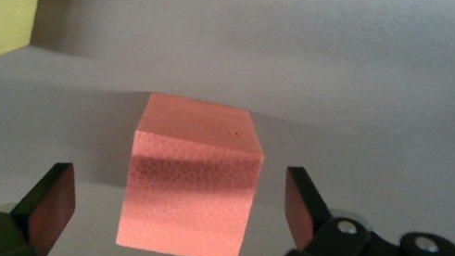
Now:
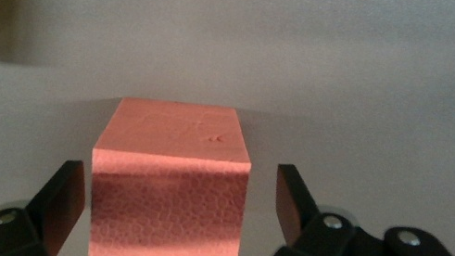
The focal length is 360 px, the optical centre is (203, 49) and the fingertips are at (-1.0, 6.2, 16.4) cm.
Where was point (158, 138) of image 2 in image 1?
[187, 128]
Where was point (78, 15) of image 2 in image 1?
[121, 16]
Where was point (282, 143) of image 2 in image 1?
[285, 145]
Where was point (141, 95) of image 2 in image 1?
[168, 91]
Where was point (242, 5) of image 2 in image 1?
[263, 22]
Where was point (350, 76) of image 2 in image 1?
[350, 93]
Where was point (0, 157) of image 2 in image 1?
[38, 132]
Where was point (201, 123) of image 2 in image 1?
[220, 120]
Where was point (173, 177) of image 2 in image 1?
[198, 160]
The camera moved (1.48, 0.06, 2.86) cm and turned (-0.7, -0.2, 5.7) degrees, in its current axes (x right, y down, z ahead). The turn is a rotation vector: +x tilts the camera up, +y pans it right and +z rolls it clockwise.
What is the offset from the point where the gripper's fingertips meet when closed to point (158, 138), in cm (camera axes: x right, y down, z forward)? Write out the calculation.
Match in image 1: (187, 128)
Lens distortion: small
Corrected for the turn = (187, 128) rotated by (0.7, 0.2, -5.7) degrees = (196, 125)
Shift in x = 196 - 158 = 38 px
Pixels from centre = 196 - 203 = -7 px
Depth = (focal length * move right - pixels from centre * move ahead) / shift = (360 * 1.48 - (-7) * 2.86) / 38 = (532.8 - (-20.02)) / 38 = 552.82 / 38 = 14.5 cm
Right of the camera = (x - centre x) * depth / focal length = (158 - 203) * 14.5 / 360 = -1.8 cm
Down from the camera = (y - centre y) * depth / focal length = (138 - 49) * 14.5 / 360 = 3.6 cm
From the fingertips = (right, down, depth) - fingertips = (-1.8, 3.6, 14.5) - (-1.0, 6.2, 16.4) = (-0.8, -2.6, -1.9) cm
Would closing now pinch that exact spot? no
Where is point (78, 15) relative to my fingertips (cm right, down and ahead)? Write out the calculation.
Match in image 1: (121, 16)
Lens distortion: small
Corrected for the turn = (121, 16) rotated by (0.7, 0.2, -5.7) degrees = (119, 20)
Shift in x = 119 - 78 = 41 px
Pixels from centre = 119 - 203 = -84 px
Depth = (focal length * move right - pixels from centre * move ahead) / shift = (360 * 1.48 - (-84) * 2.86) / 41 = (532.8 - (-240.24)) / 41 = 773.04 / 41 = 18.9 cm
Right of the camera = (x - centre x) * depth / focal length = (78 - 203) * 18.9 / 360 = -6.6 cm
Down from the camera = (y - centre y) * depth / focal length = (15 - 49) * 18.9 / 360 = -1.8 cm
From the fingertips = (right, down, depth) - fingertips = (-6.6, -1.8, 18.9) - (-1.0, 6.2, 16.4) = (-5.6, -8.0, 2.5) cm
Would closing now pinch that exact spot? no
